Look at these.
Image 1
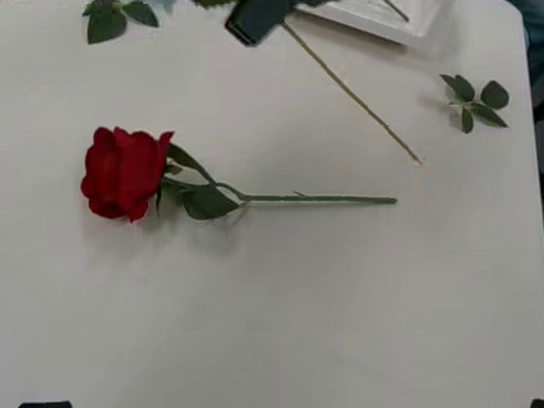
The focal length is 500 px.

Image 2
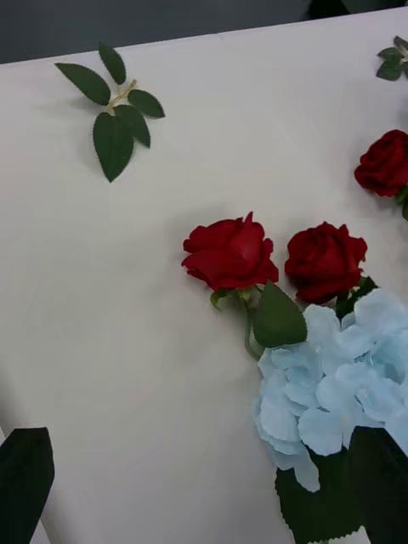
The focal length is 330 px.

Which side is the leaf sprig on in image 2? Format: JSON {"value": "left"}
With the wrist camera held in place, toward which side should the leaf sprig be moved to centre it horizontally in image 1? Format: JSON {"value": "left"}
